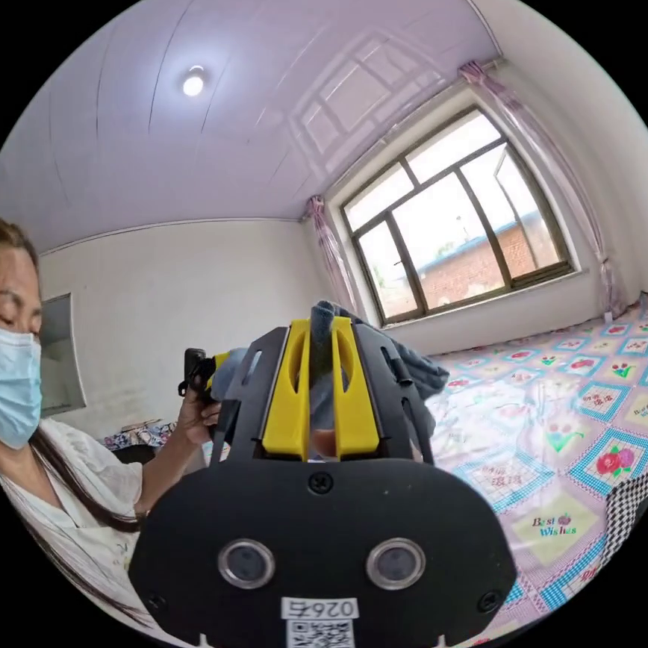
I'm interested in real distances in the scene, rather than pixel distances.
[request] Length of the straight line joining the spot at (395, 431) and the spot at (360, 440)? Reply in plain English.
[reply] Roughly 12 millimeters.
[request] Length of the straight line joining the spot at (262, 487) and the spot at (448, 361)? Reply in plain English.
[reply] Roughly 1976 millimeters.
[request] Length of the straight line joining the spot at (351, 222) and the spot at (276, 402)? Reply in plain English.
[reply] Roughly 3152 millimeters.
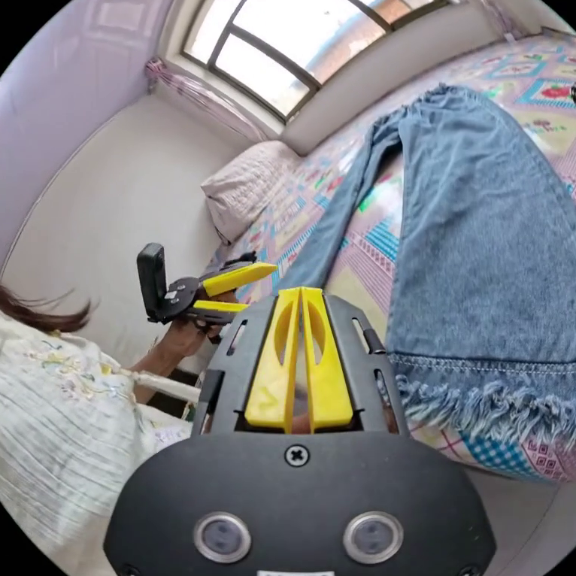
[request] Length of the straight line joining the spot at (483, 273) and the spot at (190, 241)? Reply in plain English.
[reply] Roughly 2107 millimeters.
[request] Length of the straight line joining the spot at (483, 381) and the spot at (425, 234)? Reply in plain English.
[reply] Roughly 189 millimeters.
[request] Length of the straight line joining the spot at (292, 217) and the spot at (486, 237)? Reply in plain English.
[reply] Roughly 741 millimeters.
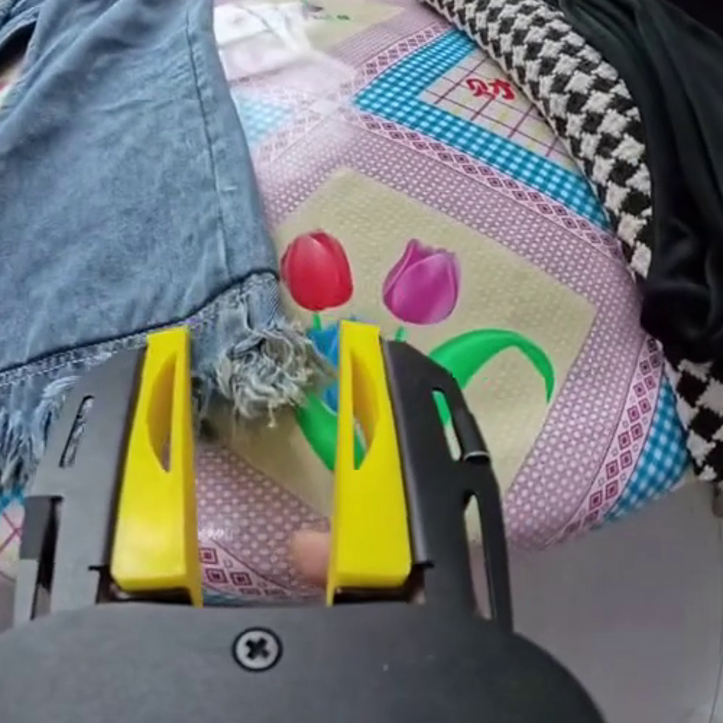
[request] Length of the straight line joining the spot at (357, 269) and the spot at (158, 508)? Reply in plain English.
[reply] Roughly 164 millimeters.
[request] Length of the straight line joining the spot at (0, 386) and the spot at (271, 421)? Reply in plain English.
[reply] Roughly 148 millimeters.
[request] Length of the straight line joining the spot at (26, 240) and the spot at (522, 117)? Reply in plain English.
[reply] Roughly 352 millimeters.
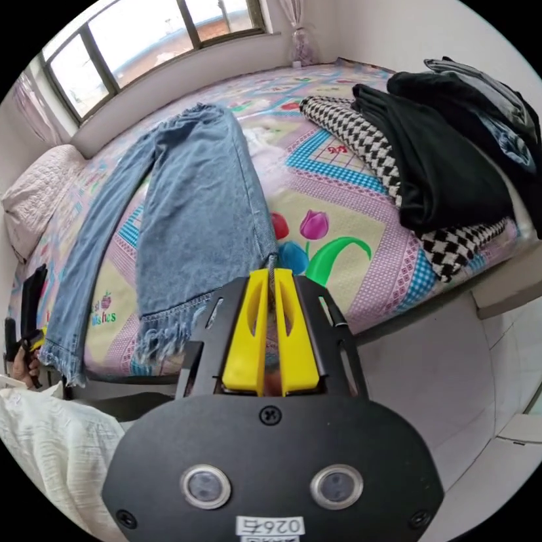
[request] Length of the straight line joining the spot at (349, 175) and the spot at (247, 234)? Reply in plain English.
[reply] Roughly 199 millimeters.
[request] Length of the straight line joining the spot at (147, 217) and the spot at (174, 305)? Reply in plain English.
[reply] Roughly 199 millimeters.
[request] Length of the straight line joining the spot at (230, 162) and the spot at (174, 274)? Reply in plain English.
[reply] Roughly 236 millimeters.
